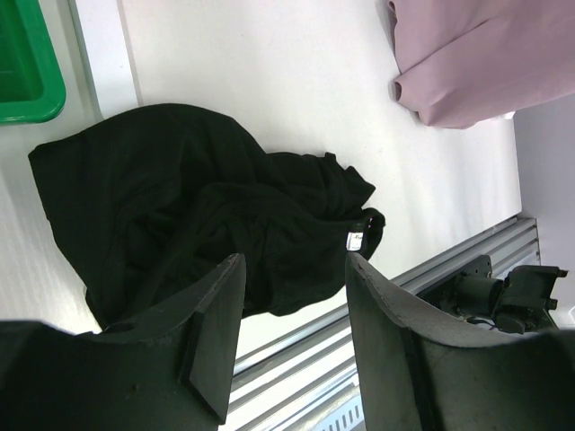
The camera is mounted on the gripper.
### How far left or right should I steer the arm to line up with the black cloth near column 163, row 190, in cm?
Looks like 9.5 centimetres to the left.

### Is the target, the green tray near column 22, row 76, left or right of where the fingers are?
Confirmed: left.

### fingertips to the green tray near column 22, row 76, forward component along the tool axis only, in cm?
The green tray near column 22, row 76: 14.6 centimetres.

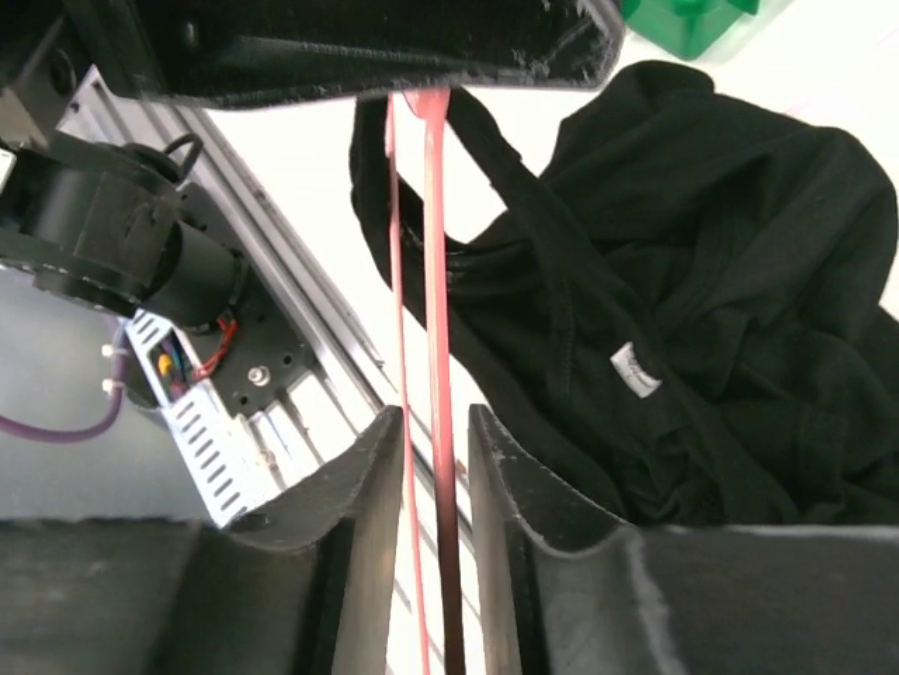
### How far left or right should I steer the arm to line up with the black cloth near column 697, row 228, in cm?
Looks like 12.2 centimetres to the right.

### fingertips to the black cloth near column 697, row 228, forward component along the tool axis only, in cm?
The black cloth near column 697, row 228: 12.7 centimetres.

